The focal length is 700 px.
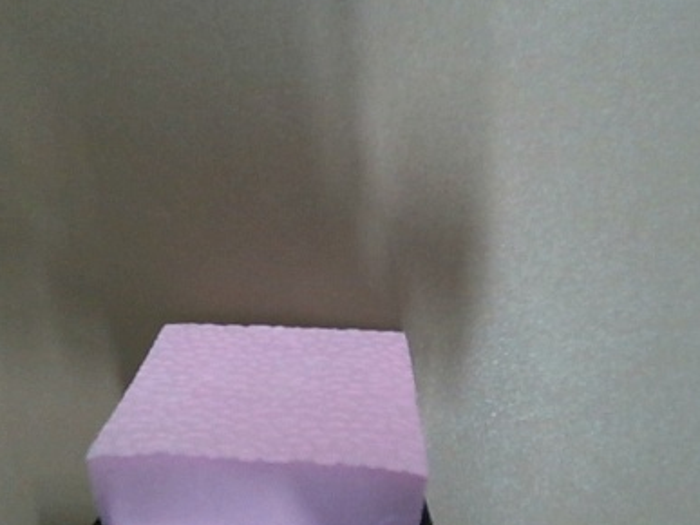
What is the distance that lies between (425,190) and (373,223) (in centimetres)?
1.4

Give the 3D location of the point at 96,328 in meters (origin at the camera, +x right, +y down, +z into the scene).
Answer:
(-0.065, 0.017, 0.177)

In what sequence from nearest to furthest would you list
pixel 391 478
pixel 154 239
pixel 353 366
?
pixel 391 478 → pixel 353 366 → pixel 154 239

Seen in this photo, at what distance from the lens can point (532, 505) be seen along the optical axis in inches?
7.20

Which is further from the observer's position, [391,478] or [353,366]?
[353,366]

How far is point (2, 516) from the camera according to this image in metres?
0.191

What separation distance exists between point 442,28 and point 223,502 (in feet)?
0.356

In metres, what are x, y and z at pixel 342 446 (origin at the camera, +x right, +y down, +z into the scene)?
(-0.001, 0.031, 0.119)

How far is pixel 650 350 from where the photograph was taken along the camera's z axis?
17.2 cm

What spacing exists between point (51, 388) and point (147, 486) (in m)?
0.080

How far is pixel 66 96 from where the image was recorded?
16.3cm

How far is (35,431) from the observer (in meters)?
0.185

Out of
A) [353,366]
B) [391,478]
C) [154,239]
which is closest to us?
[391,478]

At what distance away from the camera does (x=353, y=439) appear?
12.2 centimetres

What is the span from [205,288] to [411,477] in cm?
8.0

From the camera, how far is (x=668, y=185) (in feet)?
0.533

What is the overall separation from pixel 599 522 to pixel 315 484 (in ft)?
0.338

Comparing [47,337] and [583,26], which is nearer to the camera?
[583,26]

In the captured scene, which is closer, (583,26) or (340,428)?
(340,428)

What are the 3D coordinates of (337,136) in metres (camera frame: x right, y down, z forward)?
(-0.003, -0.029, 0.163)

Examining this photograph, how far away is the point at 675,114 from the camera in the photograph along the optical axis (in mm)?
159

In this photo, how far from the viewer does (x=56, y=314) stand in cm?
17.7

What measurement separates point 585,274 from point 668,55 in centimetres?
5.1
